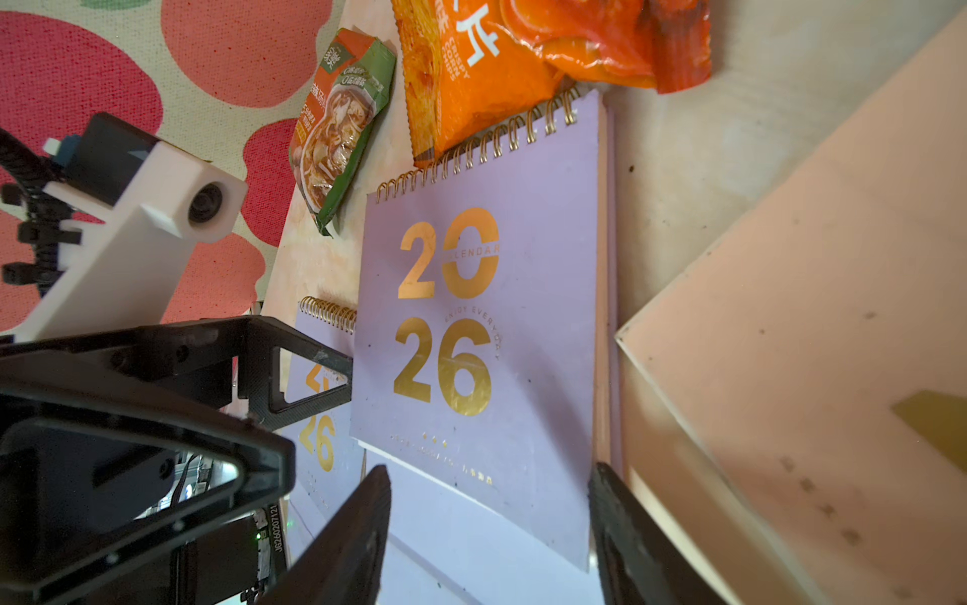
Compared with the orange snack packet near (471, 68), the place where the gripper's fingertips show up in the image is lower.
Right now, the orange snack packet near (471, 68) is 5in from the gripper tips.
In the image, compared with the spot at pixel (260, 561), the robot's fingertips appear higher.
